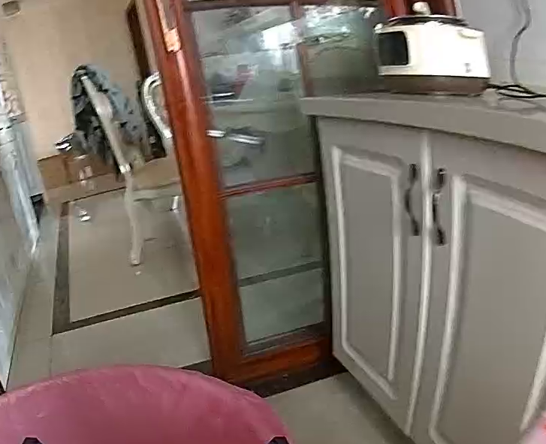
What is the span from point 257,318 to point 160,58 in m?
0.78

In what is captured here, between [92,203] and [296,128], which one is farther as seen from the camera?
[92,203]

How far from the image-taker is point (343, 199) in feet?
3.50

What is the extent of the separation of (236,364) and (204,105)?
0.73 m

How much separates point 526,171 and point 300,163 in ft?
2.61

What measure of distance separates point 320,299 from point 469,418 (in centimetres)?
73.9

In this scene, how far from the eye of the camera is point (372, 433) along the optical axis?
109.4cm

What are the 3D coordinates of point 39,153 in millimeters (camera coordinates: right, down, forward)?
(-2630, -906, 4899)

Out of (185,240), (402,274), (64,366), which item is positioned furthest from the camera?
(185,240)

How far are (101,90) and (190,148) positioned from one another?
1.39 meters

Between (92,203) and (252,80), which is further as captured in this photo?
(92,203)

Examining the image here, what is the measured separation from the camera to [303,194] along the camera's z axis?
1334 mm

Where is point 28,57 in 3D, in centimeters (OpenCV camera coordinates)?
(-261.2, -206.0, 461.6)

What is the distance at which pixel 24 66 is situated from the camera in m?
4.61

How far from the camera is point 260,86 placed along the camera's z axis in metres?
1.21

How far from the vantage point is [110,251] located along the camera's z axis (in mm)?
2711

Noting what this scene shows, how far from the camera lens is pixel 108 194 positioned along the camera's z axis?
13.982 ft

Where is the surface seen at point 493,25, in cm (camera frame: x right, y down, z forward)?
(63.7, -57.4, 111.3)

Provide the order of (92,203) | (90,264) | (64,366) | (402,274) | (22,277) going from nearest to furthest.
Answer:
1. (402,274)
2. (64,366)
3. (22,277)
4. (90,264)
5. (92,203)

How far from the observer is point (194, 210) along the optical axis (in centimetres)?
115.7

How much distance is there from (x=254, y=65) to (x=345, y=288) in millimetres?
616

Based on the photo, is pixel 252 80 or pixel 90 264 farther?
pixel 90 264

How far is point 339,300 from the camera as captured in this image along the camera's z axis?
1.20m
